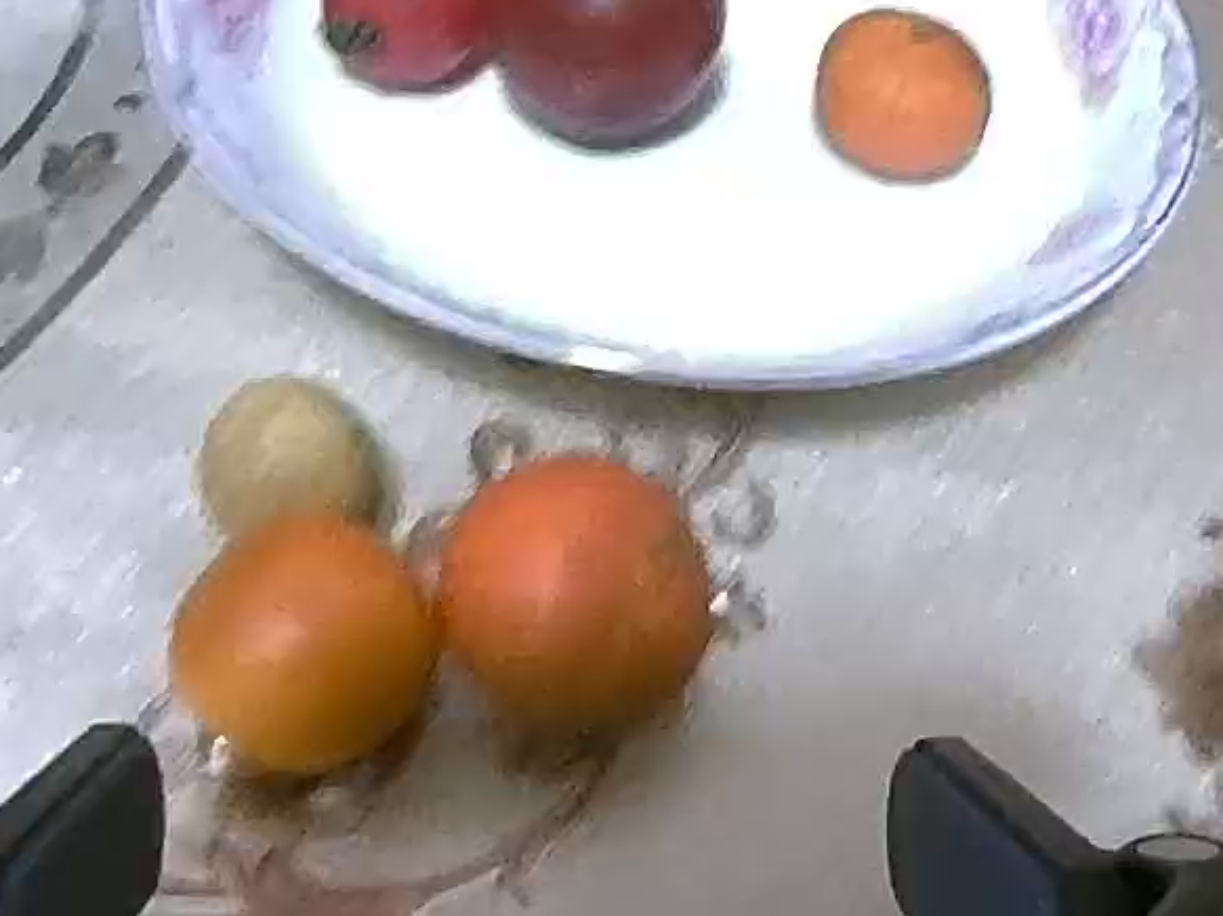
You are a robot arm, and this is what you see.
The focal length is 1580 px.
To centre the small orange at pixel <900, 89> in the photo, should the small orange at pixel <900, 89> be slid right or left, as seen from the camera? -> left
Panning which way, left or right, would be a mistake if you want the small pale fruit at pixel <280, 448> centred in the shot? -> right
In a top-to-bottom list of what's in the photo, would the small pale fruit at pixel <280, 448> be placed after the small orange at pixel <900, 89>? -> yes
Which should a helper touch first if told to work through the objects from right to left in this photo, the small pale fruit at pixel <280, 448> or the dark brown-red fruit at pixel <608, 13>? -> the dark brown-red fruit
